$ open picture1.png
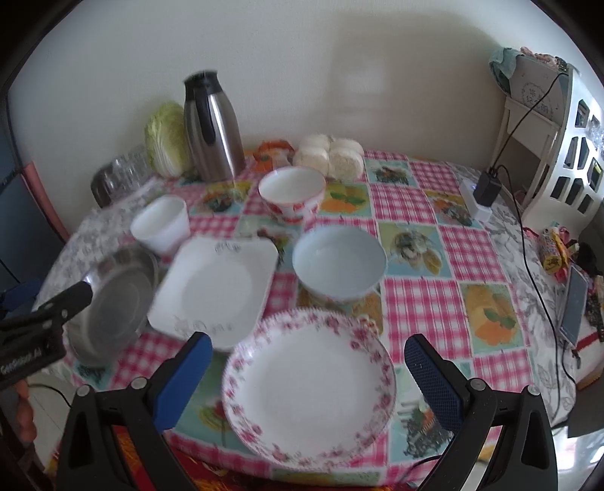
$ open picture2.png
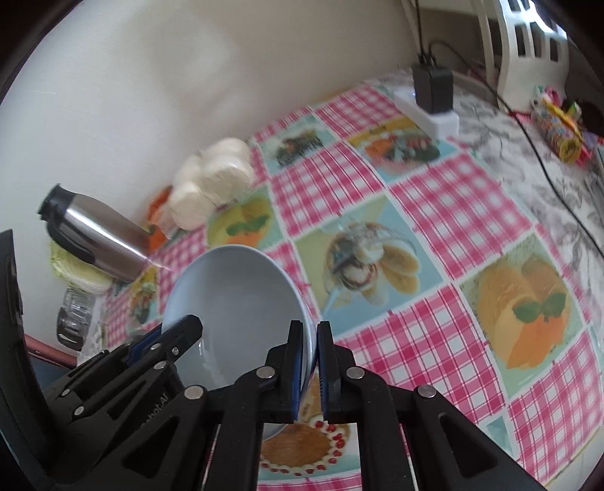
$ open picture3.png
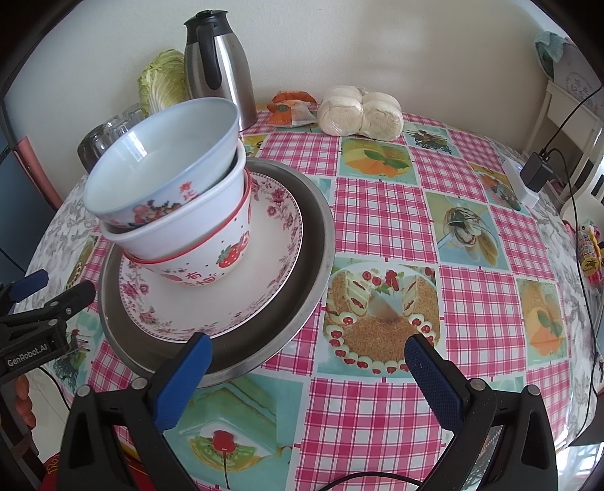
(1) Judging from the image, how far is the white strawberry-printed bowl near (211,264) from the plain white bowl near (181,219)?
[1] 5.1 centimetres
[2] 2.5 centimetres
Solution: [1]
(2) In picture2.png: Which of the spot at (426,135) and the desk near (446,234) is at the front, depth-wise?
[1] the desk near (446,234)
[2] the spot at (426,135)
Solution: [1]
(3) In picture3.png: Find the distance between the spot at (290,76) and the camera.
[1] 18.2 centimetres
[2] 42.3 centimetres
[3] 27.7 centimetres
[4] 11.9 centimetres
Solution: [2]
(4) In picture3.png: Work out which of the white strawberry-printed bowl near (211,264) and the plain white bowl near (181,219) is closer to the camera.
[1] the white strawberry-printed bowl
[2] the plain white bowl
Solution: [2]
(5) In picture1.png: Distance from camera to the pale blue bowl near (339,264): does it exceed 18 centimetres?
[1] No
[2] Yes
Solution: [2]
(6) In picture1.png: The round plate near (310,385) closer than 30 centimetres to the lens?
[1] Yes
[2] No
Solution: [1]
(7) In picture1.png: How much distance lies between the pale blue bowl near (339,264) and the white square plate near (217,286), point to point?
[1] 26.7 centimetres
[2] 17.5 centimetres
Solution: [2]
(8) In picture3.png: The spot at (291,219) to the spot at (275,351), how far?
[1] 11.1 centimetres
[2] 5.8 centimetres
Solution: [1]
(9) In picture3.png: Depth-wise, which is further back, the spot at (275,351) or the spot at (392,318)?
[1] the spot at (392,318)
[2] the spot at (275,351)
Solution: [1]
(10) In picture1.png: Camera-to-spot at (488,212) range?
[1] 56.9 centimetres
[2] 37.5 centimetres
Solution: [2]
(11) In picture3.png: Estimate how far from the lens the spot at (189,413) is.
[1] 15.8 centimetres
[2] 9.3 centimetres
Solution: [1]
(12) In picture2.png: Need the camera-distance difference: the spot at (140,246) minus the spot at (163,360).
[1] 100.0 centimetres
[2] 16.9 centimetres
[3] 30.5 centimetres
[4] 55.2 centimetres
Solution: [3]
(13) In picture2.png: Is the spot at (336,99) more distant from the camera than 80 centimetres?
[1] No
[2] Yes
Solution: [1]
